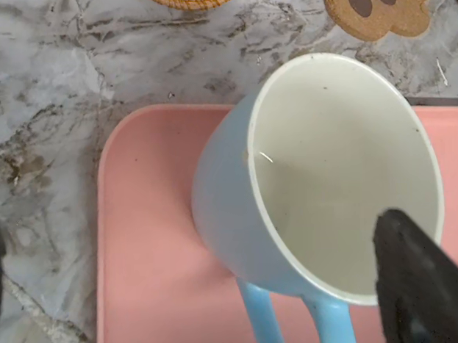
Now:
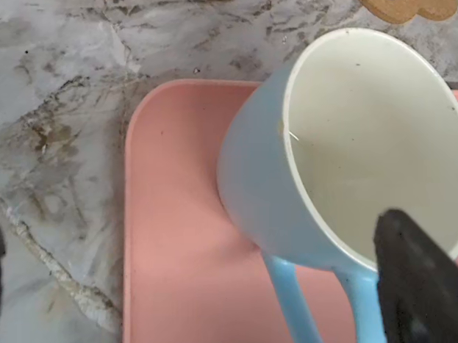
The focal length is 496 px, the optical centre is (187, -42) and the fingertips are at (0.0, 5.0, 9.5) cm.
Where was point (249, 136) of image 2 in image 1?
[220, 163]
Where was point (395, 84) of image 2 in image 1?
[362, 107]
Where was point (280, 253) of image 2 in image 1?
[253, 279]
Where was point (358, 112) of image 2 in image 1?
[328, 133]
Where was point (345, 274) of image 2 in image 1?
[312, 301]
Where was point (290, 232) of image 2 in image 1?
[259, 260]
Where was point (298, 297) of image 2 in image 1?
[271, 323]
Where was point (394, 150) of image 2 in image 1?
[364, 171]
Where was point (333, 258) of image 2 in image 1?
[300, 286]
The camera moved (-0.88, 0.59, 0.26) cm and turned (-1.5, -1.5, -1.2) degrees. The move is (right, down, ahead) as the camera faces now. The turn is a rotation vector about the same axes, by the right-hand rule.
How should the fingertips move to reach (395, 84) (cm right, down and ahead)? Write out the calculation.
Same point in image 1: (362, 107)
Lens distortion: small
Without the rotation = (362, 107) rotated by (1.5, 1.5, 1.2) degrees = (372, 98)
Shift in x = 372 − 395 = -23 px
Pixels from centre = 372 − 187 = 185 px
Depth = (focal length × move right − pixels from centre × move ahead) / shift = (496 × (-0.88) − 185 × 0.26) / (-23) = (-436.48 − 48.1) / (-23) = -484.58 / (-23) = 21.1 cm
Right of the camera ≈ 8.8 cm
Down from the camera ≈ 5.0 cm
Offset = (right, down, depth) − fingertips = (8.8, 5.0, 21.1) − (0.0, 5.0, 9.5) = (8.8, 0.0, 11.6) cm
Between the fingers? no
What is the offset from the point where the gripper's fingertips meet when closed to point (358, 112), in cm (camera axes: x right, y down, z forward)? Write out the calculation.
Same point in image 1: (328, 133)
Lens distortion: small
Without the rotation = (328, 133) rotated by (1.5, 1.5, 1.2) degrees = (337, 123)
Shift in x = 337 − 358 = -21 px
Pixels from centre = 337 − 187 = 150 px
Depth = (focal length × move right − pixels from centre × move ahead) / shift = (496 × (-0.88) − 150 × 0.26) / (-21) = (-436.48 − 39) / (-21) = -475.48 / (-21) = 22.6 cm
Right of the camera ≈ 7.8 cm
Down from the camera ≈ 6.5 cm
Offset = (right, down, depth) − fingertips = (7.8, 6.5, 22.6) − (0.0, 5.0, 9.5) = (7.8, 1.5, 13.1) cm
Between the fingers? no
